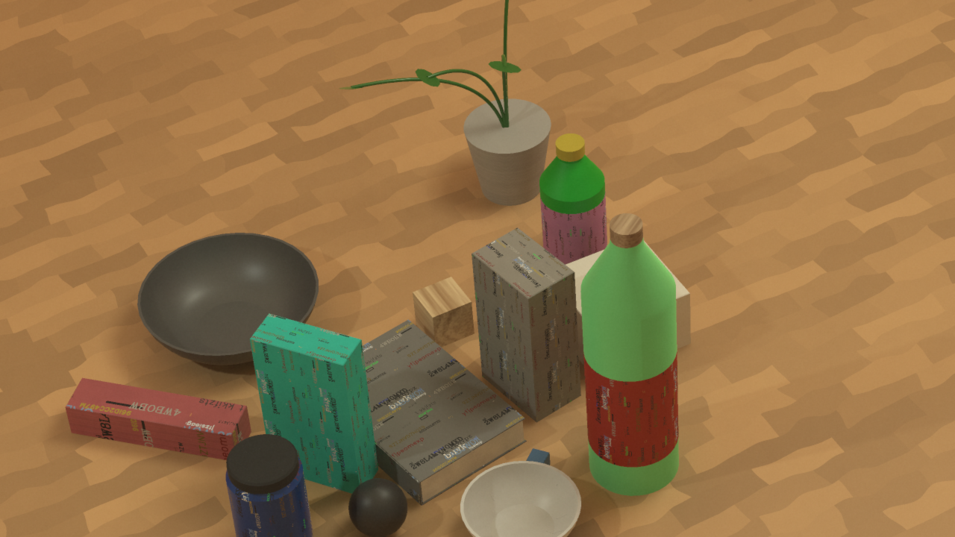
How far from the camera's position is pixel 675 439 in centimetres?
251.1

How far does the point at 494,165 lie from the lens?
2811mm

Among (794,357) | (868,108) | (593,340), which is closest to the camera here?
(593,340)

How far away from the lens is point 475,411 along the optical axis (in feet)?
8.460

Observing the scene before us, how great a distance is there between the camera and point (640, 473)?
2.505 meters

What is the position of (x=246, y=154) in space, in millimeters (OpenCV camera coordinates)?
(-262, -130, 2956)

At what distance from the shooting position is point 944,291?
2712 mm

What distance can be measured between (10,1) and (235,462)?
0.992 meters

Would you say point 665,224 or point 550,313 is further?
point 665,224

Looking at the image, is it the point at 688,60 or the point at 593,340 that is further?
the point at 688,60

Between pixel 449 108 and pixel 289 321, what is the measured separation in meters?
0.587

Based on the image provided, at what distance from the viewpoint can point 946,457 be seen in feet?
8.323

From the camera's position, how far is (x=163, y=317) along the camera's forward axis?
2.730 metres

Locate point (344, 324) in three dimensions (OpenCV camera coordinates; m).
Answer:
(-0.140, 0.058, 2.734)

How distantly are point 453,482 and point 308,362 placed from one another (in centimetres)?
20.8

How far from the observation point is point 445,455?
8.321ft

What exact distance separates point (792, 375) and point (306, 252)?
55.3 centimetres
